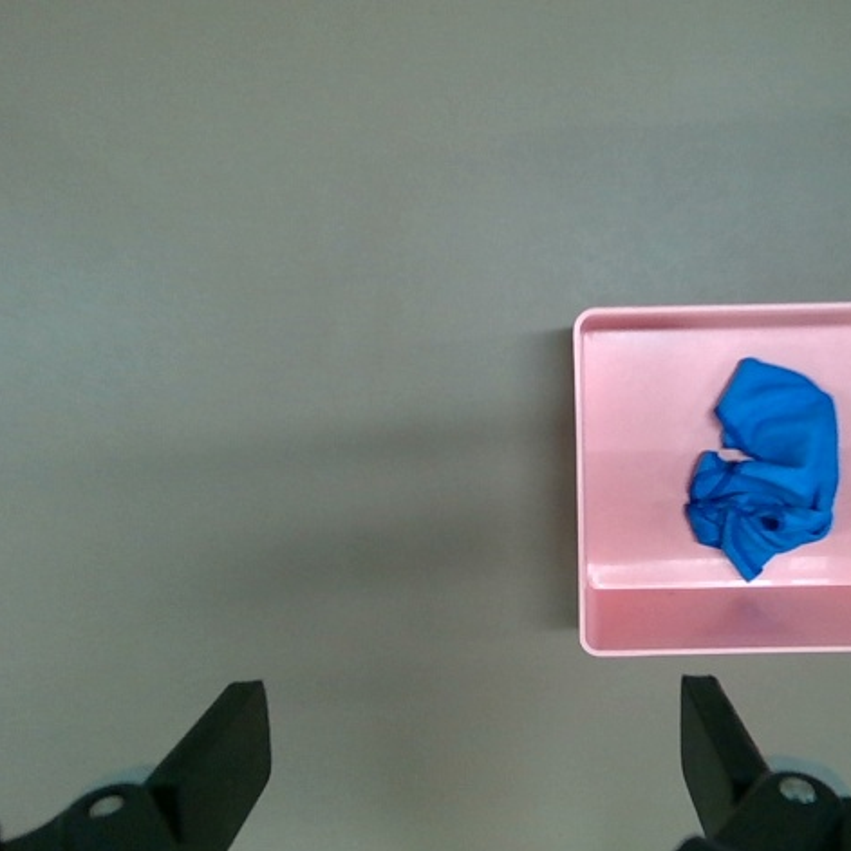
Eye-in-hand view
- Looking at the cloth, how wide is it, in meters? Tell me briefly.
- I'd estimate 0.100m.
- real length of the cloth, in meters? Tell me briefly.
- About 0.161m.
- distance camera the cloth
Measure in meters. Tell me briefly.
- Looks like 0.533m.
